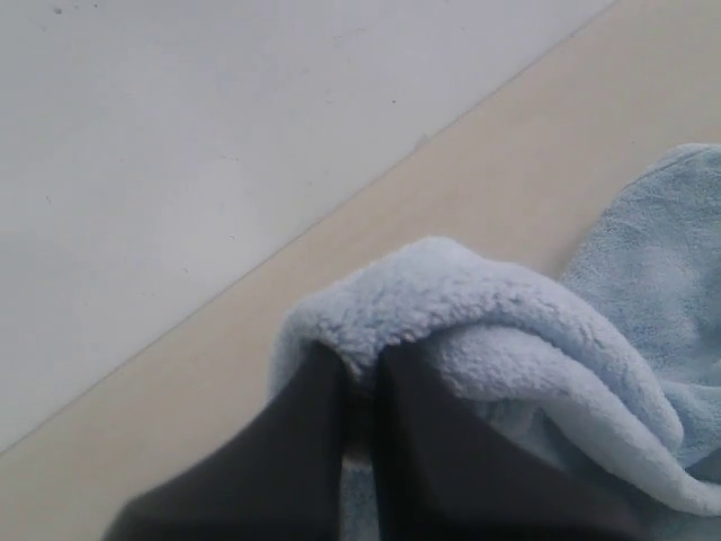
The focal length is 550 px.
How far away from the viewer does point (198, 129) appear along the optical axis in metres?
0.471

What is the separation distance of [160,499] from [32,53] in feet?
1.335

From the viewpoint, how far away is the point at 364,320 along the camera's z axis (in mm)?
109

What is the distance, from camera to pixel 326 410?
8.1 centimetres

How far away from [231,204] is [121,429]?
8.77 inches

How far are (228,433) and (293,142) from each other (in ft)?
0.864

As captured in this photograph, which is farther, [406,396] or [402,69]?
[402,69]

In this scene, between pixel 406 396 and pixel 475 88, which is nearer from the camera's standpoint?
pixel 406 396

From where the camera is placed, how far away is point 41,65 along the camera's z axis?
38.4 centimetres

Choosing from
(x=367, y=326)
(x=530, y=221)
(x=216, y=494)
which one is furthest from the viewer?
(x=530, y=221)

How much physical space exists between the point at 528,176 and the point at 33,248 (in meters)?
0.429

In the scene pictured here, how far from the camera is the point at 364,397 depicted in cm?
10.8

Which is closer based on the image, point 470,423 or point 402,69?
point 470,423

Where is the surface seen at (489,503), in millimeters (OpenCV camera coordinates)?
(13, 25, 55)

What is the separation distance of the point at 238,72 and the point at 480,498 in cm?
45.3

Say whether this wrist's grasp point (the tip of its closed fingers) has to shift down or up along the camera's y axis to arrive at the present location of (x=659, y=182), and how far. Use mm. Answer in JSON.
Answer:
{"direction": "up", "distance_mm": 67}

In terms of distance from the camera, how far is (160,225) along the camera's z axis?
0.500 m

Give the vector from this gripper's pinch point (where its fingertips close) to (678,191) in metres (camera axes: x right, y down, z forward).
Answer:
(0.172, -0.061, 0.184)

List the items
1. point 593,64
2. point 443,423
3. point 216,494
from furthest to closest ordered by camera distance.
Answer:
point 593,64 > point 443,423 > point 216,494

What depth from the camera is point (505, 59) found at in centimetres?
60.3

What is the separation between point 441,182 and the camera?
1.829 feet

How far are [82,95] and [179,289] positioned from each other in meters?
0.205

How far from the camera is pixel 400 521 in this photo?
72 millimetres

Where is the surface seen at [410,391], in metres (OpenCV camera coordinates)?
(0.008, 0.023, 0.087)

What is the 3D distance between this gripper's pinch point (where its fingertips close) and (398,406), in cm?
3.7

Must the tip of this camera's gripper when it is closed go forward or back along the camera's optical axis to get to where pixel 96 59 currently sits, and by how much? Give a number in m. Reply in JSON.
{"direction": "forward", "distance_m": 0.282}

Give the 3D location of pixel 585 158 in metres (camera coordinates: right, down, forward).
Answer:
(0.204, -0.078, 0.503)
